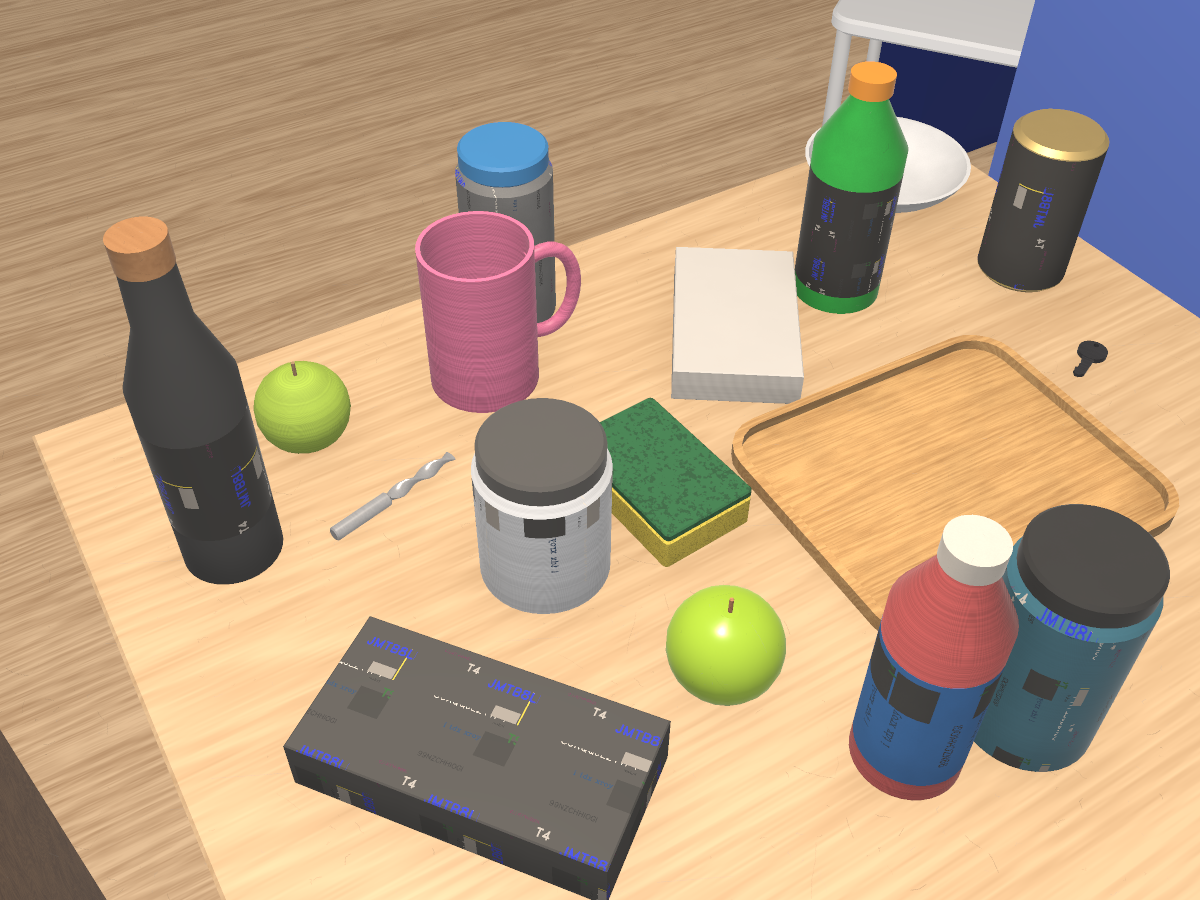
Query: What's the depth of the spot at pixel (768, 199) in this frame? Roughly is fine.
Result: ~1023 millimeters
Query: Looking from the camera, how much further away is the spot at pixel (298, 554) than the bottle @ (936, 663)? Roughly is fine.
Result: ~195 millimeters
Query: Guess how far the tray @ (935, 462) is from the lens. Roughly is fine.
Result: ~807 millimeters
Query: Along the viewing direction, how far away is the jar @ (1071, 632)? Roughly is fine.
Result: ~566 millimeters
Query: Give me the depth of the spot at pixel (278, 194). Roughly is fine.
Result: ~2591 millimeters
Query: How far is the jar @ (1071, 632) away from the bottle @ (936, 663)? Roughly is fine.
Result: ~66 millimeters
